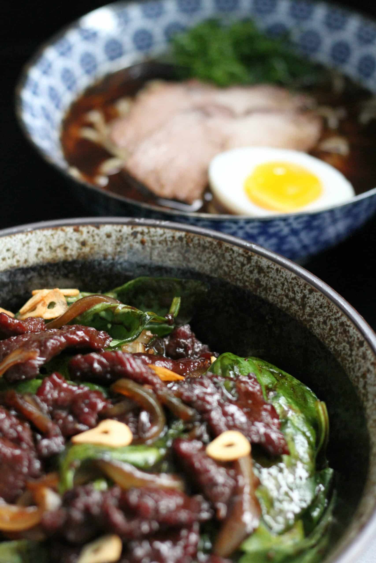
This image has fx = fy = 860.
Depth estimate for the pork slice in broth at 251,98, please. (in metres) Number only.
0.390

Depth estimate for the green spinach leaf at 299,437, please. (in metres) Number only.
0.222

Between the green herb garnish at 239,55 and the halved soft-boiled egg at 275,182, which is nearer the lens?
halved soft-boiled egg

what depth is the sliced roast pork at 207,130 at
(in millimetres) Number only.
362

